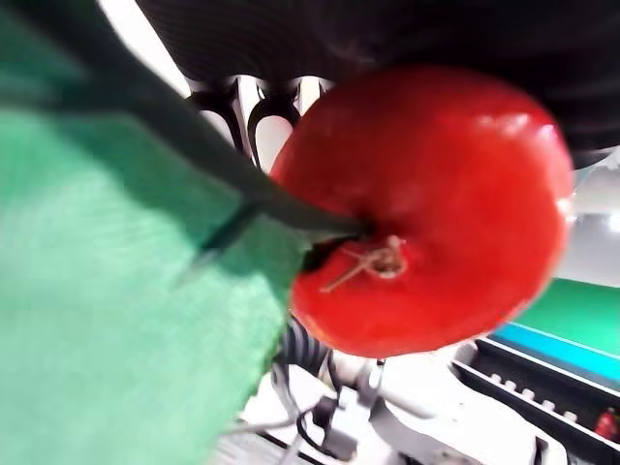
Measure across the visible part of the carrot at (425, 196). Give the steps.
True size ~ 5.8 cm
Endpoints: (407, 68), (447, 345)
Apparent size = sqrt((447 - 407)**2 + (345 - 68)**2) = 280 px
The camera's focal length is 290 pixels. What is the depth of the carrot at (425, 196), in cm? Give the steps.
Distance from the camera = focal length * true size / apparent size = 290 * 5.8 / 280 = 6.0 cm
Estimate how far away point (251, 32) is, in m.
0.063
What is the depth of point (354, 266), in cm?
6.4
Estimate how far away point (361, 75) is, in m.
0.061
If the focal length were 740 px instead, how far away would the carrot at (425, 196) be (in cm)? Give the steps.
Distance from the camera = focal length * true size / apparent size = 740 * 5.8 / 280 = 15.3 cm
